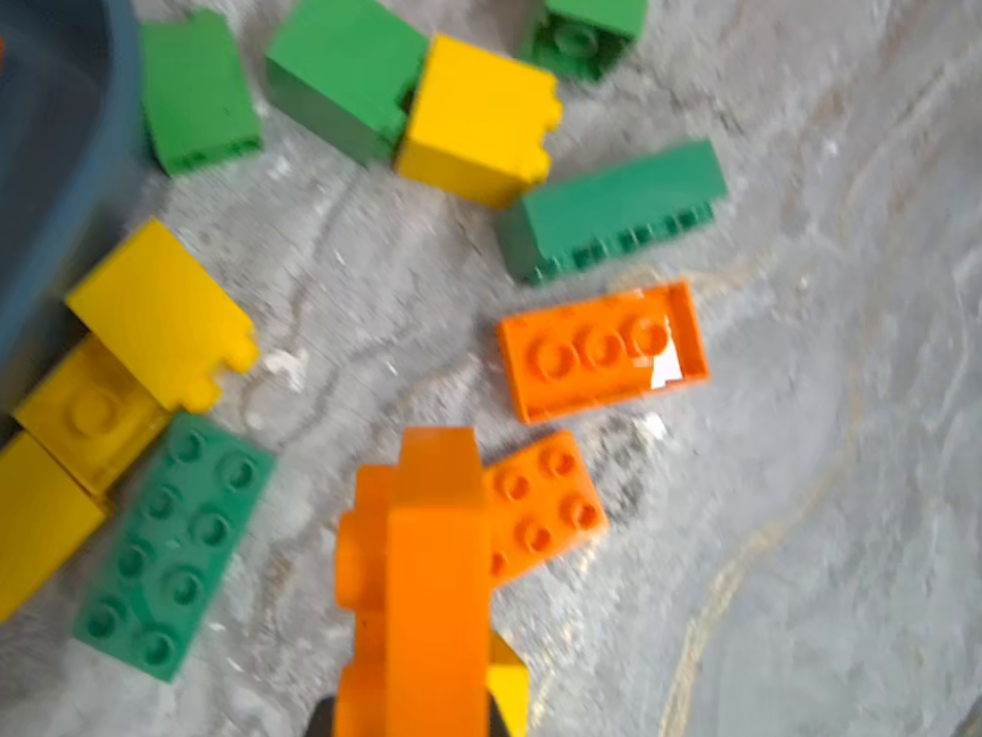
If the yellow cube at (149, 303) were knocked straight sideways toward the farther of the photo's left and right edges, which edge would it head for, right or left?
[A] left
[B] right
B
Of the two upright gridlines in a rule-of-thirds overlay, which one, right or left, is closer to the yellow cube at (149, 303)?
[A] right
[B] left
B
